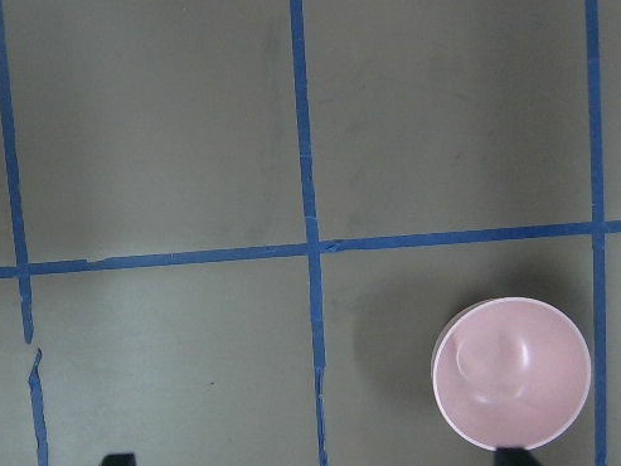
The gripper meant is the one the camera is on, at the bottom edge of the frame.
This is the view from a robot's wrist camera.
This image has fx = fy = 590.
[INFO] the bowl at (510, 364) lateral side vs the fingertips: Right.
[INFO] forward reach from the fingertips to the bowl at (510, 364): 12.8in.
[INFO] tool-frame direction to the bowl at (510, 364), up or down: Down.
